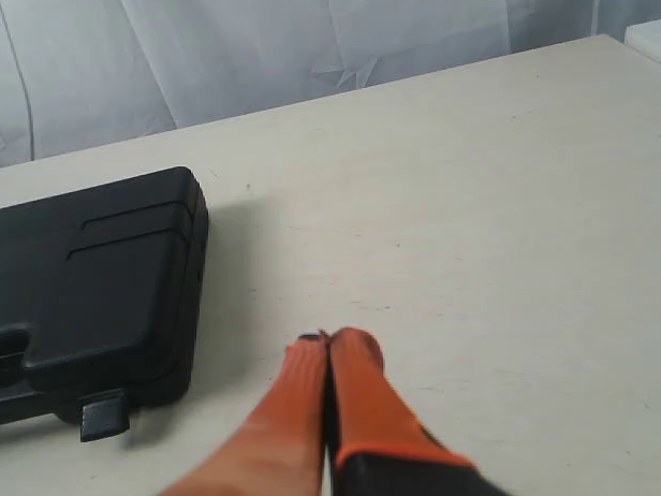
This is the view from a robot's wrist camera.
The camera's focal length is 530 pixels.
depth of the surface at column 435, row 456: 7.3 cm
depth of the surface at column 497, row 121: 51.6 cm
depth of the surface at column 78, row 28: 65.6 cm
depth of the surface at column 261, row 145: 58.3 cm
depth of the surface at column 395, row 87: 62.7 cm
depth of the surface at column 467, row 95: 57.4 cm
